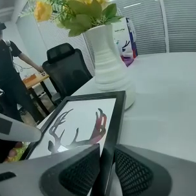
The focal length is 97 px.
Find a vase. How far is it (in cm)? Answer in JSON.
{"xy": [109, 59], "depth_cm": 18.6}
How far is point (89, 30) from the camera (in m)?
0.16
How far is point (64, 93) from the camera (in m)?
1.07
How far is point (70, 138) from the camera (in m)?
0.14
